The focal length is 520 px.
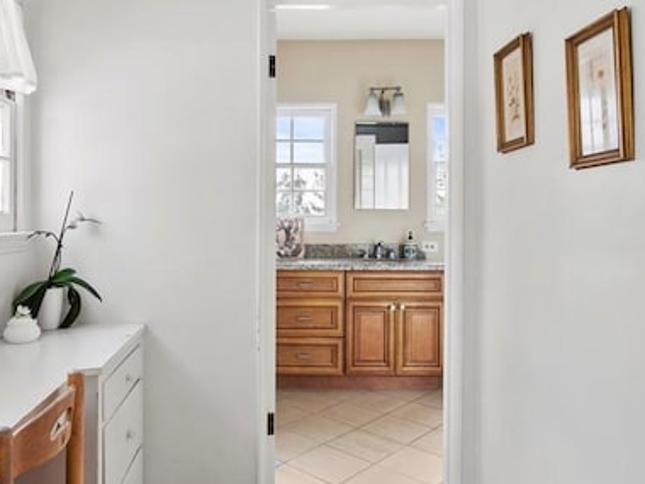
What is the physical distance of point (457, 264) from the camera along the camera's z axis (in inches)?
87.3

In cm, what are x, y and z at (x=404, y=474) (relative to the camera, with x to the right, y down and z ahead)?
(39, 115, 264)

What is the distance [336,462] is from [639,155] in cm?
204

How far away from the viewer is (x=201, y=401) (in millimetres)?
2095

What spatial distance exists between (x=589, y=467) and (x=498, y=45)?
1.45 meters

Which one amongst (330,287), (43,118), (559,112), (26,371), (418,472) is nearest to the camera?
(26,371)

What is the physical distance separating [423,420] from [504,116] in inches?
82.3

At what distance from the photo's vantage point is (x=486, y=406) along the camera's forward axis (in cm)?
215

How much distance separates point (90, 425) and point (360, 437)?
1933 millimetres

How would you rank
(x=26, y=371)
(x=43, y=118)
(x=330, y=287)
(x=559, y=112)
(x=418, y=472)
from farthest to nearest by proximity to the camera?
(x=330, y=287) > (x=418, y=472) > (x=43, y=118) > (x=559, y=112) > (x=26, y=371)

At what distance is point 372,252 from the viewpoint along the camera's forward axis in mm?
4312

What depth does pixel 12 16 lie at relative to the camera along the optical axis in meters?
1.70

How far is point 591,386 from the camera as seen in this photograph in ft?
4.90

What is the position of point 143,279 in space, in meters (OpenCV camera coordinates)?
(-0.75, 0.16, 2.06)

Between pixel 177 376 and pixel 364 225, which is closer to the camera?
pixel 177 376

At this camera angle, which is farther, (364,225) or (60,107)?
(364,225)

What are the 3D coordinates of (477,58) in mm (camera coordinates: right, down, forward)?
(618, -751, 2223)

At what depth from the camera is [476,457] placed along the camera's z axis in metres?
2.23

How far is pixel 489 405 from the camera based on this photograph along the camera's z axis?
213cm

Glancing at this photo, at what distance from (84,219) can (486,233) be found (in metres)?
1.63

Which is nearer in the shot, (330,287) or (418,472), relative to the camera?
(418,472)

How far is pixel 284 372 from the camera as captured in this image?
375cm

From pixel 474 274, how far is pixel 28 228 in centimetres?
185
